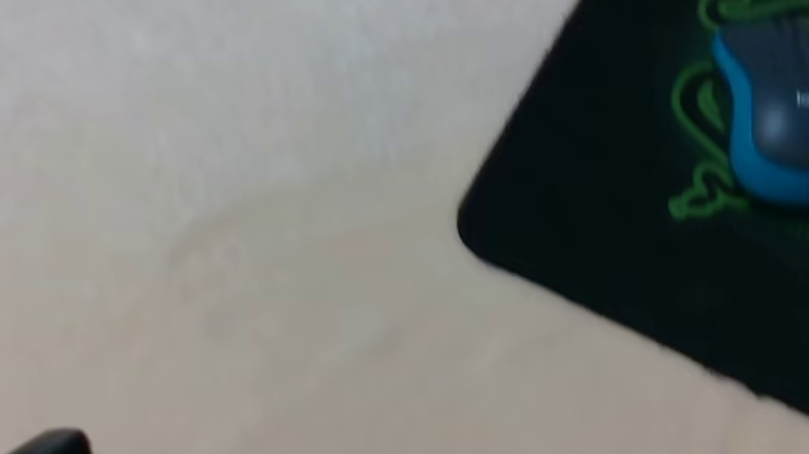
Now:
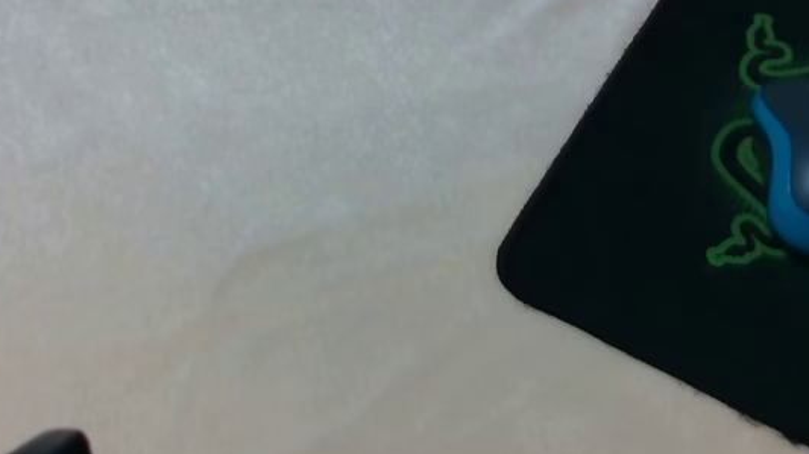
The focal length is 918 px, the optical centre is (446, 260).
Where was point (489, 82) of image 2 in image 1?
[444, 30]
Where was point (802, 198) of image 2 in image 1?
[763, 144]
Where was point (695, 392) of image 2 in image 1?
[660, 345]
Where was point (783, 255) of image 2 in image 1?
[746, 204]
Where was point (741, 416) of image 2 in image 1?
[706, 370]
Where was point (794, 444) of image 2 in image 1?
[758, 395]
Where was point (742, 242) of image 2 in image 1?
[704, 192]
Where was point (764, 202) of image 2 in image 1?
[725, 150]
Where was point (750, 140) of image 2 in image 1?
[710, 85]
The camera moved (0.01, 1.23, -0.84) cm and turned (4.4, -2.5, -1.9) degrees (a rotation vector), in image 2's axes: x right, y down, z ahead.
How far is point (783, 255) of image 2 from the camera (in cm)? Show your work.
Same point in image 1: (746, 204)
Lens distortion: small
Without the rotation = (746, 204) rotated by (-4.4, 2.5, 1.9) degrees = (791, 285)
Shift in y = 285 - 255 = 30 px
Pixels from centre = 285 - 260 = 25 px
Depth = (focal length * move down - pixels from centre * move ahead) / shift = (918 * 1.23 - 25 * (-0.84)) / 30 = (1129.14 - (-21)) / 30 = 1150.14 / 30 = 38.3 cm
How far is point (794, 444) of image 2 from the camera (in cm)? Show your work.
Same point in image 1: (758, 395)
Lens distortion: small
Without the rotation = (758, 395) rotated by (-4.4, 2.5, 1.9) degrees = (802, 482)
Shift in y = 482 - 444 = 38 px
Pixels from centre = 482 - 260 = 222 px
Depth = (focal length * move down - pixels from centre * move ahead) / shift = (918 * 1.23 - 222 * (-0.84)) / 38 = (1129.14 - (-186.48)) / 38 = 1315.62 / 38 = 34.6 cm
